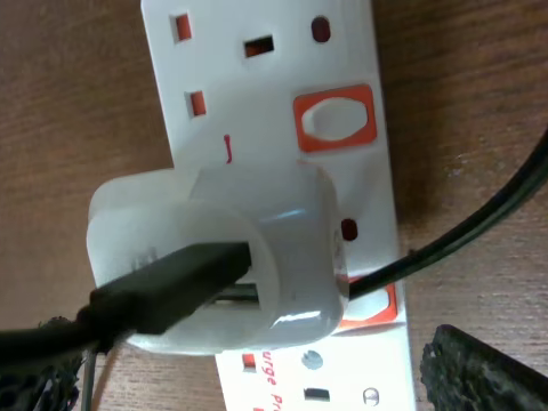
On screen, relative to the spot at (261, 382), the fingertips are higher.
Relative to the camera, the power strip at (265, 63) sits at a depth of 4 inches.
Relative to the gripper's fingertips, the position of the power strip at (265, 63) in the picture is higher.
